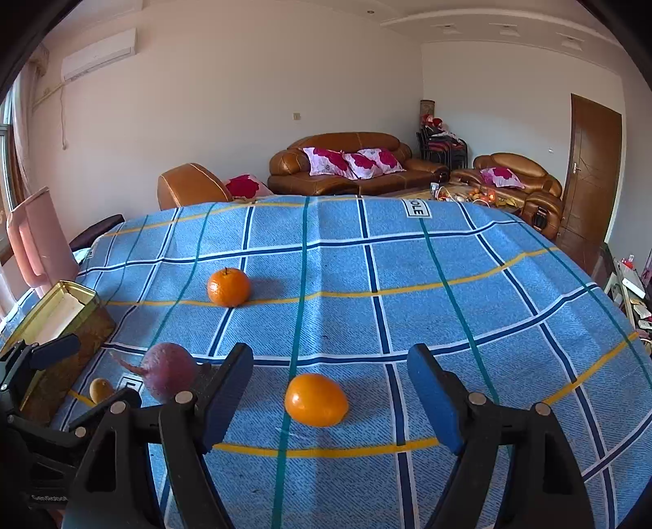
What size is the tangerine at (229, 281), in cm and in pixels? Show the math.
Real span: about 4.2 cm
Opposite edges: (229, 267), (229, 307)
Span in the image = 307 - 267 = 40 px
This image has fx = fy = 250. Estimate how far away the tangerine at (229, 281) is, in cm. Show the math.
Depth = focal length * real span / span in the image = 250 * 4.2 / 40 = 26.2 cm
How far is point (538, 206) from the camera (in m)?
1.948
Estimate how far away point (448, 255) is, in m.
0.278
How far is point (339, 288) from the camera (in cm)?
26.6
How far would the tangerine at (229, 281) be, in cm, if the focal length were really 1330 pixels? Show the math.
Depth = focal length * real span / span in the image = 1330 * 4.2 / 40 = 139.7 cm
